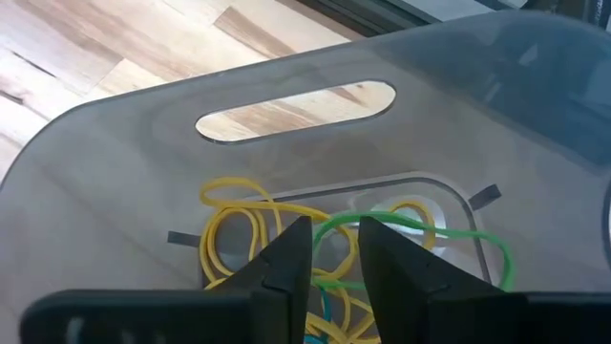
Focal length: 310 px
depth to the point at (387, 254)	8 centimeters
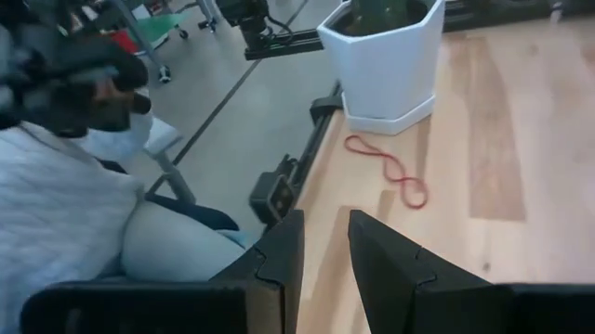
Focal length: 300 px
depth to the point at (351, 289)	28 centimeters
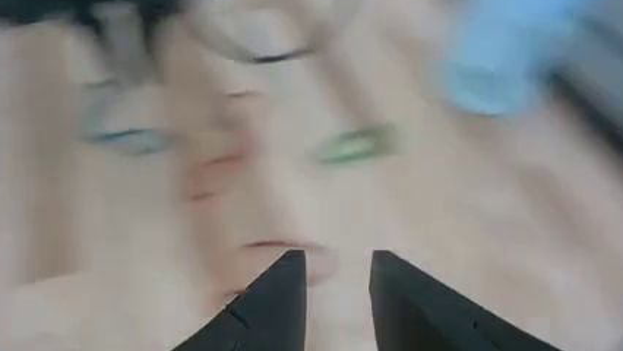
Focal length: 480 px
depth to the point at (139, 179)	43 centimeters
